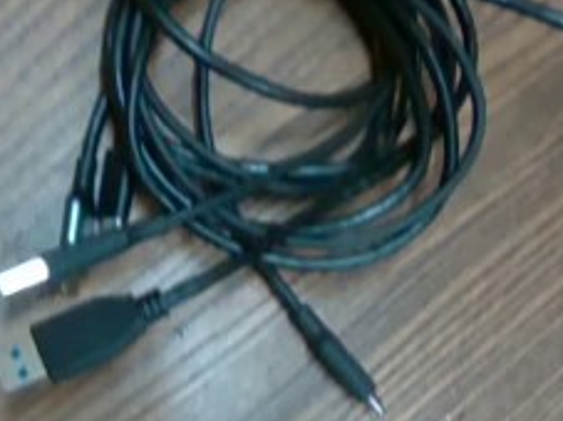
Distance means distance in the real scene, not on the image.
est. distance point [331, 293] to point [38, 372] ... 0.101 m
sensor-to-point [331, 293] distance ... 0.263 m
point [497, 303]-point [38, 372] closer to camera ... point [38, 372]
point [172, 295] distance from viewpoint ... 0.213 m
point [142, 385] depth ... 0.244 m
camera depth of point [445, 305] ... 0.271 m
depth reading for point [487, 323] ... 0.273 m
